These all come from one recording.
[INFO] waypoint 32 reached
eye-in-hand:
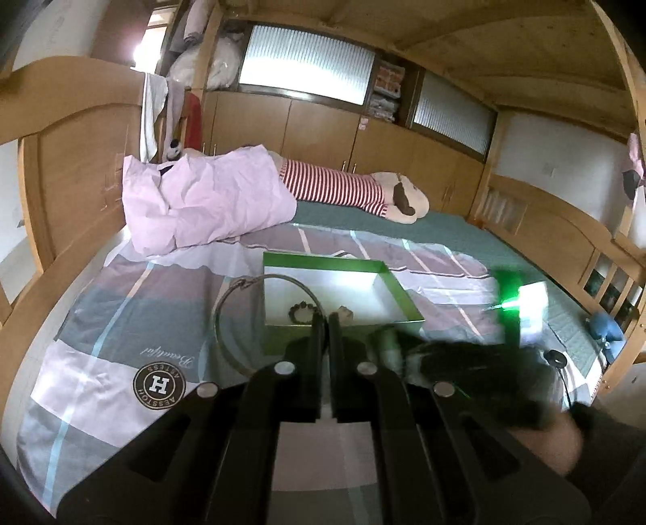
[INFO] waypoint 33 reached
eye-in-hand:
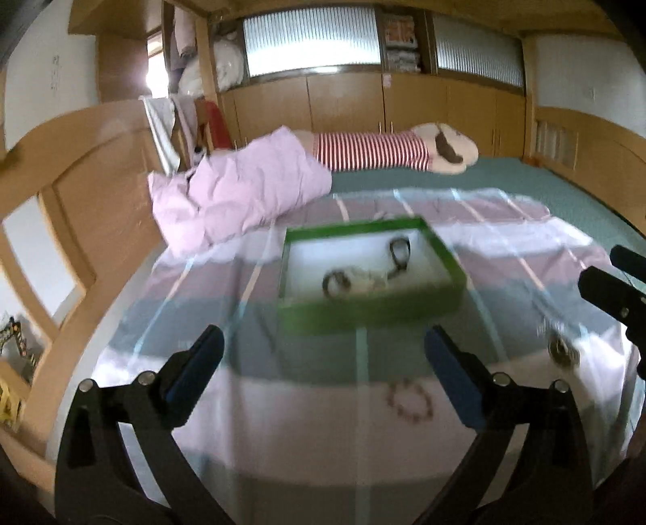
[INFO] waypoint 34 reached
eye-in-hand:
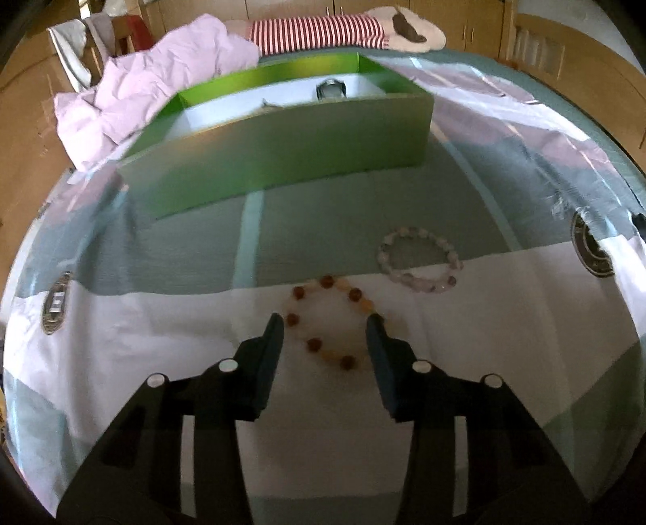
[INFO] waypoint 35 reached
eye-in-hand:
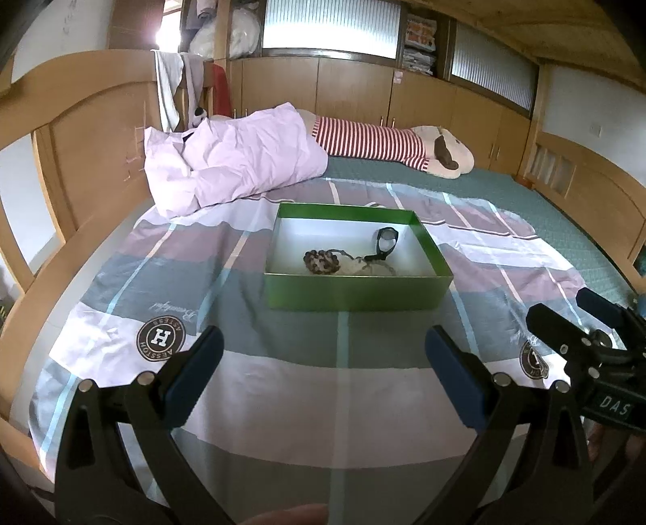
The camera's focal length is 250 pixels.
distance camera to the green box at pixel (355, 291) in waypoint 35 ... 0.336m
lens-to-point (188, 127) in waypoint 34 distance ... 0.287m
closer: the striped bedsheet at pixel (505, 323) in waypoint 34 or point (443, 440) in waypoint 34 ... point (443, 440) in waypoint 34
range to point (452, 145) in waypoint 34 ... 0.235m
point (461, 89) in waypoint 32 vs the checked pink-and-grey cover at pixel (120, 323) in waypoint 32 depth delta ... 0.855m
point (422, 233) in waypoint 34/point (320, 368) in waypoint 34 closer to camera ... point (320, 368) in waypoint 34
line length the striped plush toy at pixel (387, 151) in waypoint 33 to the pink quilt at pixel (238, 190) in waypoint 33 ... 0.689m
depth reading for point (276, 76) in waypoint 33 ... 1.034m
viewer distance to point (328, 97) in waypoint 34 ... 0.305m
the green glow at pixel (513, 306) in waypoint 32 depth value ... 0.119m
